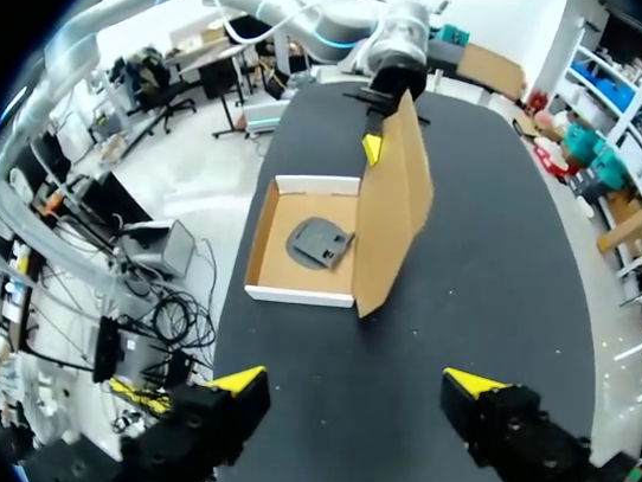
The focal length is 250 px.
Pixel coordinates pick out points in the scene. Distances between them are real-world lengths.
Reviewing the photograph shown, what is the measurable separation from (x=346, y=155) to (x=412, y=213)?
35.0cm

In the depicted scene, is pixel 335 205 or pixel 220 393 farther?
pixel 335 205

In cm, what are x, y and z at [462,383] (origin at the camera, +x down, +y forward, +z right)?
(5.3, 7.2, 5.3)

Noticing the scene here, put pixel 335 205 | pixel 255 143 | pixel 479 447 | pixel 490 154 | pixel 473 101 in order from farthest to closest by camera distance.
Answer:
pixel 473 101 → pixel 255 143 → pixel 490 154 → pixel 335 205 → pixel 479 447

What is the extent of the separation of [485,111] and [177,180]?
198.2 centimetres

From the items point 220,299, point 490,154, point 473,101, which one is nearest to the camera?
point 490,154

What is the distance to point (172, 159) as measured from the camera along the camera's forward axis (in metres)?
1.881

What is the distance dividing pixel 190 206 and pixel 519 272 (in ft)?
5.680

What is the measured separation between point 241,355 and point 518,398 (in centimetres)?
32.6

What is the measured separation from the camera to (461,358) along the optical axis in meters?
0.272

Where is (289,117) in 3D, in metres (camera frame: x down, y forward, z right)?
(-0.321, 0.586, -0.089)

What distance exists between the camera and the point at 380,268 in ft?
0.733

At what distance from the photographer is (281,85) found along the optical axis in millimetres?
1457

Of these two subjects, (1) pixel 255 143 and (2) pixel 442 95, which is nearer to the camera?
(2) pixel 442 95

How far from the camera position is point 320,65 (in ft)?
8.610

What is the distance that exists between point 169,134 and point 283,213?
8.708 feet

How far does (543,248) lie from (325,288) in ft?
1.442

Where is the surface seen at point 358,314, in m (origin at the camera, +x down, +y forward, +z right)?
(0.098, 0.319, 0.049)

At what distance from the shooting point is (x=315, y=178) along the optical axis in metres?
0.401

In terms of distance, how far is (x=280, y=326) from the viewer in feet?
1.048

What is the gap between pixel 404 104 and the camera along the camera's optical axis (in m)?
0.235

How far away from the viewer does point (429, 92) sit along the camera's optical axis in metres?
0.658

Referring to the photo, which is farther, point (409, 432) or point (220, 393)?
point (409, 432)
